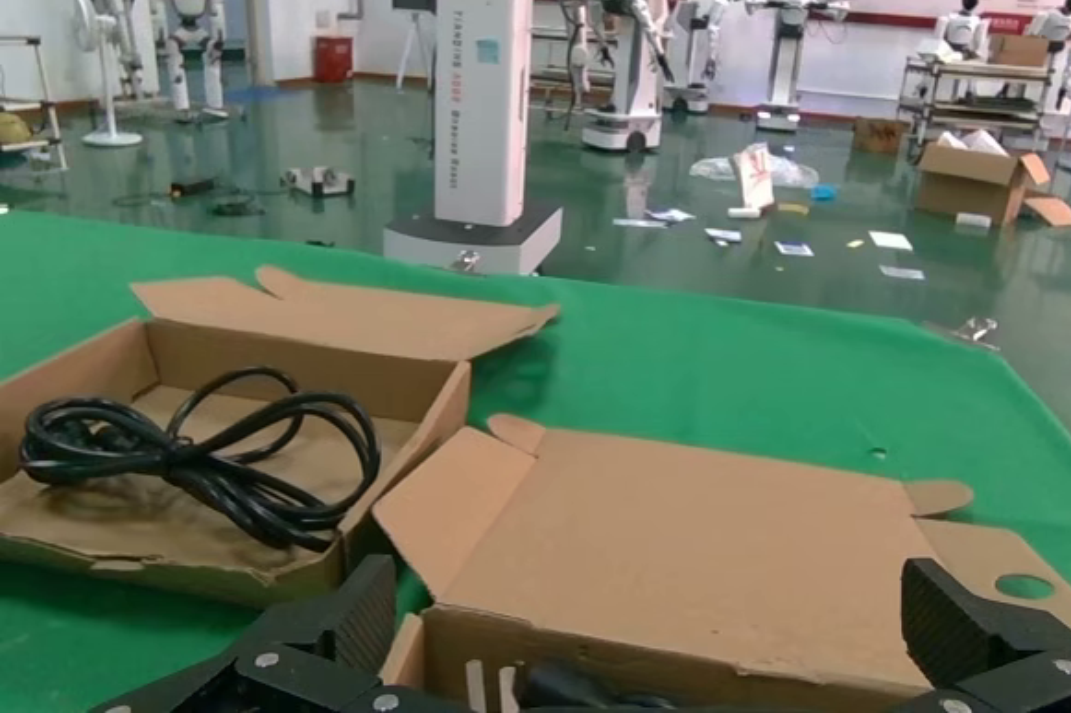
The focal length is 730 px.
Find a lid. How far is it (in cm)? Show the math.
Position in the image: (354, 317)
Endpoints: (133, 285), (524, 337)
Apparent size = sqrt((524 - 133)^2 + (337 - 285)^2) = 394 px
Physical size: about 30.6 cm
Distance from the camera = focal length * physical size / apparent size = 730 * 30.6 / 394 = 56.7 cm
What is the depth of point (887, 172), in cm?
580.4
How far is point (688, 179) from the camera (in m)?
5.005
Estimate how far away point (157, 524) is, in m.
0.392
